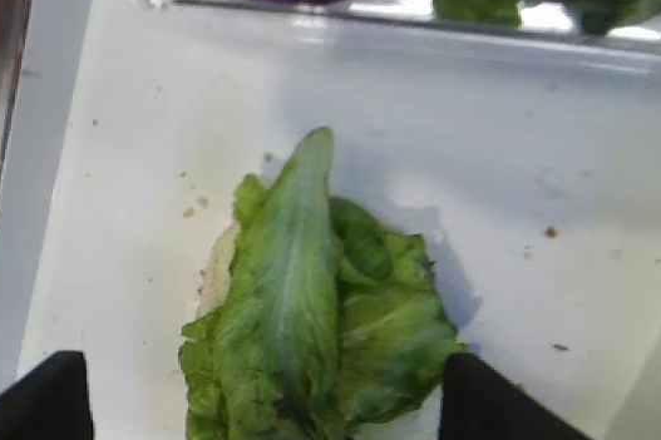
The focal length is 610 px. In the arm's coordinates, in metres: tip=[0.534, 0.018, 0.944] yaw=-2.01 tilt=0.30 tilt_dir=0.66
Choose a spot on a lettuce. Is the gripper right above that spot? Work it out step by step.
Lettuce: at (314, 326)
Going straight down, the gripper lands at: (332, 274)
Error right in the image ≈ -0.004 m
Error up in the image ≈ -0.016 m
Image right, in the arm's axes = (cos(yaw), sin(yaw)) = (cos(-2.01), sin(-2.01)) = (-0.425, -0.905)
Image up, in the arm's axes = (-sin(yaw), cos(yaw)) = (0.905, -0.425)
Move = error right × image right + error up × image up = -0.004 × (-0.425, -0.905) + (-0.016) × (0.905, -0.425) = (-0.013, 0.010) m
New position = tip + move = (0.534, 0.018) + (-0.013, 0.010) = (0.521, 0.028) m
Length of the move = √((-0.013)² + 0.010²) = 0.016 m
Lined up (within 0.02 m)? 0.016 < 0.02, so yes
